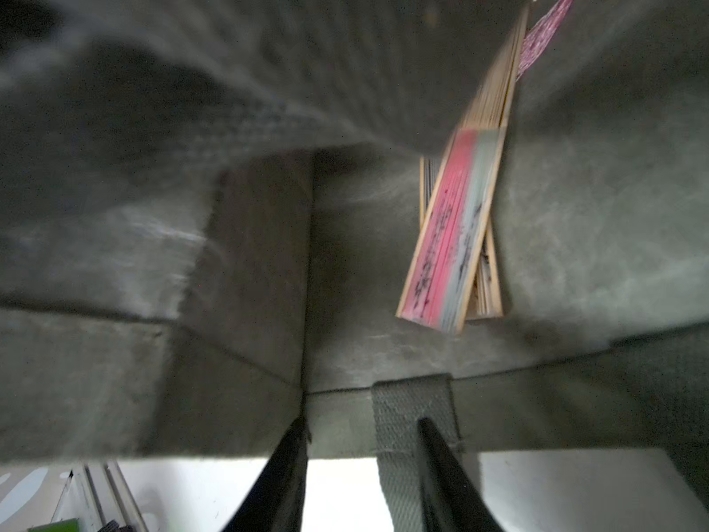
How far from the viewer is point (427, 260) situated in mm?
159

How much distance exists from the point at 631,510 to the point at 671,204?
4.03 inches

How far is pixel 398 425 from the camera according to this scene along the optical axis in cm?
15.4

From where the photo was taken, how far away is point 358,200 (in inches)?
8.35

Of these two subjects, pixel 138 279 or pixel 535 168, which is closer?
pixel 138 279

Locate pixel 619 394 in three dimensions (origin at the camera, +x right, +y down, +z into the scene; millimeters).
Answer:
(100, 45, 111)

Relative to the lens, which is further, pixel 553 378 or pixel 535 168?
pixel 535 168

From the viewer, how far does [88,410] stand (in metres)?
0.071

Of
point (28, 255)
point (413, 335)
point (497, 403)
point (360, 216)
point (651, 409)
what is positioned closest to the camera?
point (28, 255)

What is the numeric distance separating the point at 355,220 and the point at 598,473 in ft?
0.548

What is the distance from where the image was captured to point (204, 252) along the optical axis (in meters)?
0.101

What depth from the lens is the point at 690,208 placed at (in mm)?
103

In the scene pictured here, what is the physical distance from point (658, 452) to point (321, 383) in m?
0.149

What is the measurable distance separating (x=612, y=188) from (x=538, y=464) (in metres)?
0.110

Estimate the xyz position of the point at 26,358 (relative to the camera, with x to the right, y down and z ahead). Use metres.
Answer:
(-0.074, 0.019, 0.068)

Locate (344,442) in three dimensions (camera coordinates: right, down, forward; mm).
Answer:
(-5, 90, 164)

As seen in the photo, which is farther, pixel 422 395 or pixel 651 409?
pixel 422 395

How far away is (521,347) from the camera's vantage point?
0.133 meters

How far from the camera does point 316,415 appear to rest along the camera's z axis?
6.98 inches

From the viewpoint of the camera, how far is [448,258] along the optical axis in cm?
15.3

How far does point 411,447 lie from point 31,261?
0.507 feet

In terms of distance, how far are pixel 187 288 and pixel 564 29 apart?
8.73 inches

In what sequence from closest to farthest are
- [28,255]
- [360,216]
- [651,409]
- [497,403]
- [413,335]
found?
[28,255]
[651,409]
[497,403]
[413,335]
[360,216]
